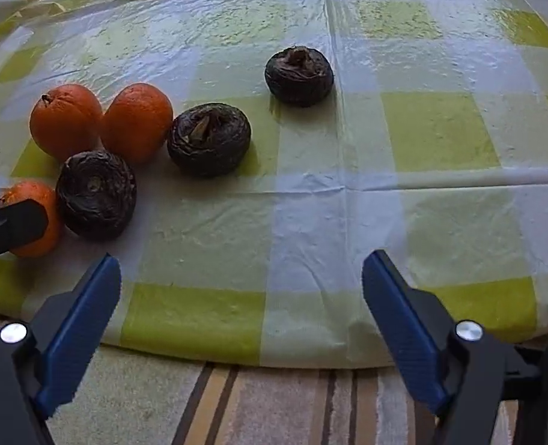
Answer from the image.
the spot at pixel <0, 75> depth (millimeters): 267
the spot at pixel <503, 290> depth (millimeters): 130
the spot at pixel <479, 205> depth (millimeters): 150
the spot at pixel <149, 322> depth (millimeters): 141
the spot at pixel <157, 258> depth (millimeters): 157
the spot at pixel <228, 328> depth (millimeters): 138
